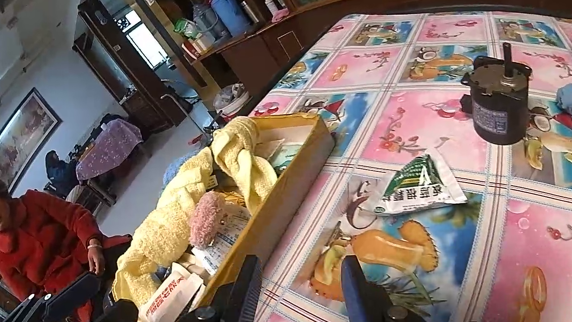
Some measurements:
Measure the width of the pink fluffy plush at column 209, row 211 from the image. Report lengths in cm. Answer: 2.6 cm
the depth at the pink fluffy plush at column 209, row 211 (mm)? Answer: 218 mm
